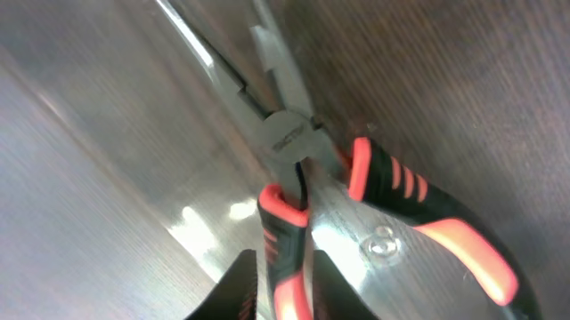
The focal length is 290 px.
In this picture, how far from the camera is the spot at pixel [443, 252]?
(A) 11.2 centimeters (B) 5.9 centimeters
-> (A) 11.2 centimeters
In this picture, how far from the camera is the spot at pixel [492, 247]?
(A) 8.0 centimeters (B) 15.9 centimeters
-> (A) 8.0 centimeters
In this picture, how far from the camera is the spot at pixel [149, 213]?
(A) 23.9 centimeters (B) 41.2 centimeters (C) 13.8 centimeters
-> (C) 13.8 centimeters
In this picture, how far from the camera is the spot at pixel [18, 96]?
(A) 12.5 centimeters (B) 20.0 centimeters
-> (A) 12.5 centimeters
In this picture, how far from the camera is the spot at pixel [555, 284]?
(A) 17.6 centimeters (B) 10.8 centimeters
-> (B) 10.8 centimeters
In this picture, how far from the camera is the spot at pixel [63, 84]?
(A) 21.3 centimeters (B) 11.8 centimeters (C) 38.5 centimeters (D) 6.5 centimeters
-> (B) 11.8 centimeters
